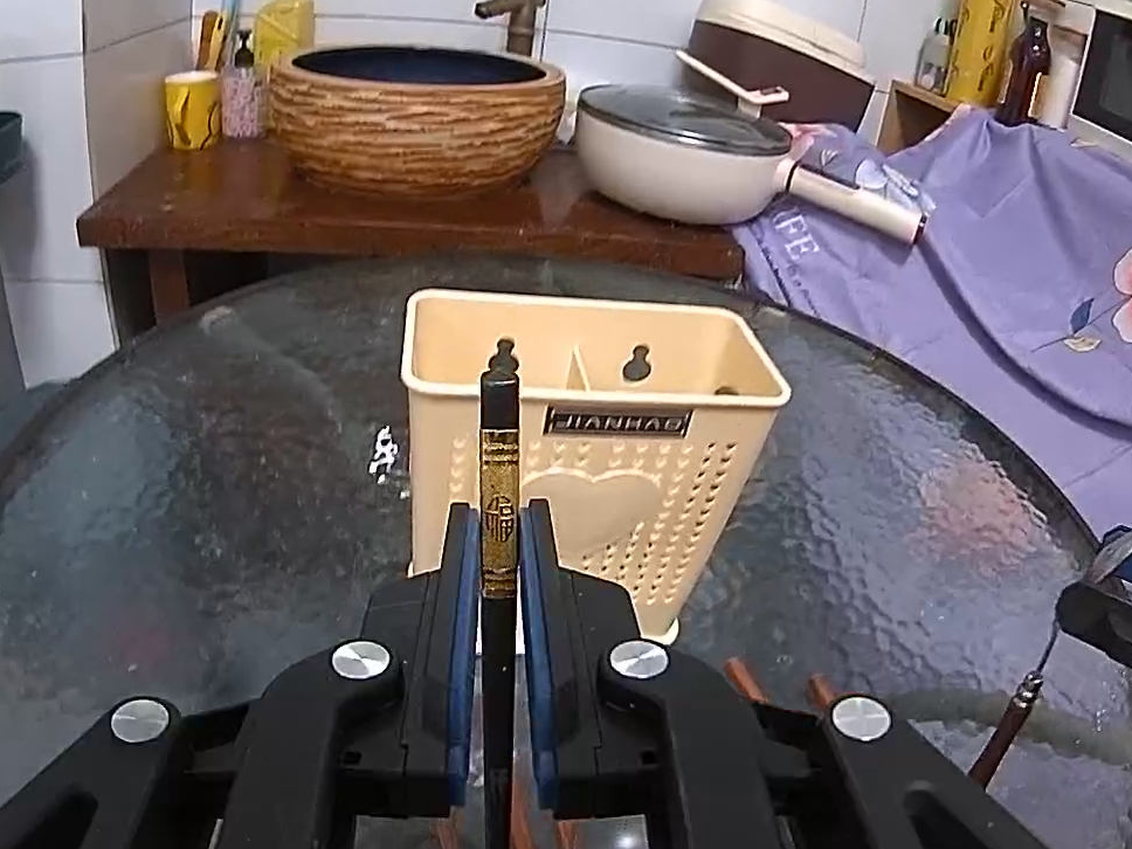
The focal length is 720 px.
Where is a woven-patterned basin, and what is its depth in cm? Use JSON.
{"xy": [415, 124], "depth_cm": 74.9}
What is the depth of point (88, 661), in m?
0.275
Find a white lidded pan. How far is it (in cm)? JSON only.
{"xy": [681, 152], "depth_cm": 77.5}
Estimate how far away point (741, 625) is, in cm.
34.6
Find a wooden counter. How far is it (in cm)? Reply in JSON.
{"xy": [269, 216], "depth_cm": 76.2}
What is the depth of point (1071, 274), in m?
0.734
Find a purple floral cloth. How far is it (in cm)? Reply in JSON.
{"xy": [1089, 346], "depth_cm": 66.0}
